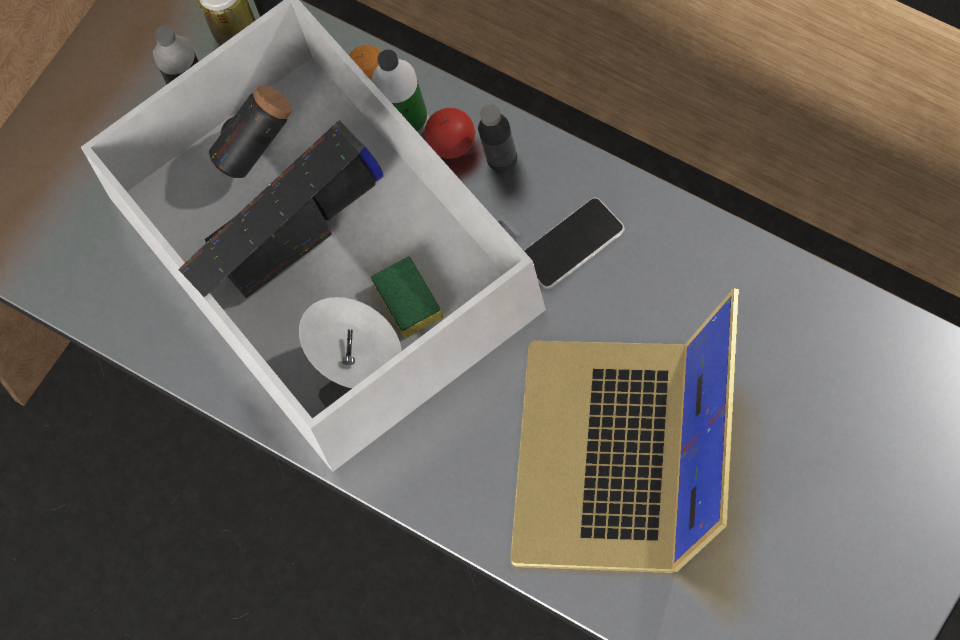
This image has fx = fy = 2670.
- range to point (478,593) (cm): 449
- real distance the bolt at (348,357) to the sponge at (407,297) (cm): 16
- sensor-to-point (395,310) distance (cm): 398
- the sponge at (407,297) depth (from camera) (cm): 399
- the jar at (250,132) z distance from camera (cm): 404
